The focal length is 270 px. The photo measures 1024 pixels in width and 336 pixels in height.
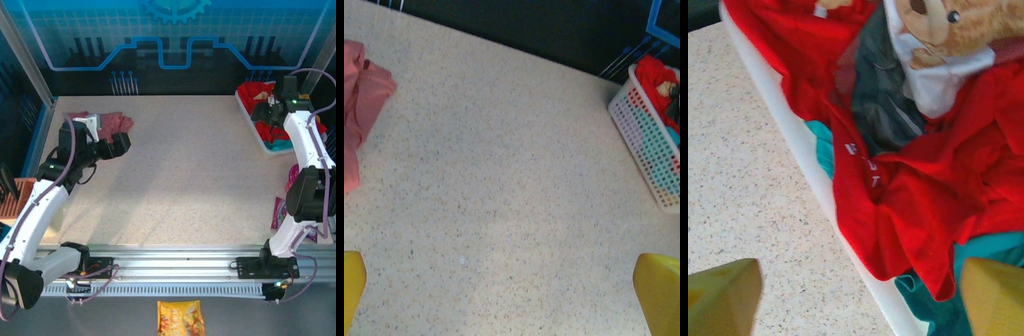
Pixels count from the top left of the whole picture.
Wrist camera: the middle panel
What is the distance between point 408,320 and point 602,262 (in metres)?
0.315

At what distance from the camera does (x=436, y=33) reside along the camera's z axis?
0.481m

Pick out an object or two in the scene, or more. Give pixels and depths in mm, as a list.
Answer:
- white basket (649, 155): 589 mm

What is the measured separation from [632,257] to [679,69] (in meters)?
0.551

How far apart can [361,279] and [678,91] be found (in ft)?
2.325

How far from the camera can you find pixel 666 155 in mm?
553

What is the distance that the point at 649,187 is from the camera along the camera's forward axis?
2.036 feet

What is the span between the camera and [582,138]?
57.1cm

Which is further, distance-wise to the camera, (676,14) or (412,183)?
(676,14)

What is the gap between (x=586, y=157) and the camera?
0.553 metres

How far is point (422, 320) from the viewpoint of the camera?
29.1cm

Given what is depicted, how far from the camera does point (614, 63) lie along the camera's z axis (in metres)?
0.694

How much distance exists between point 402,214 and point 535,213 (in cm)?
20.0

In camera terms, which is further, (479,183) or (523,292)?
(479,183)

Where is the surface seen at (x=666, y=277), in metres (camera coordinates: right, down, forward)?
(0.044, 0.031, 0.079)

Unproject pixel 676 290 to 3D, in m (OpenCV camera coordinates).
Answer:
(0.044, 0.033, 0.076)

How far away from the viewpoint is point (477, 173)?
405mm

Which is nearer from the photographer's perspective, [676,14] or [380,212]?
[380,212]
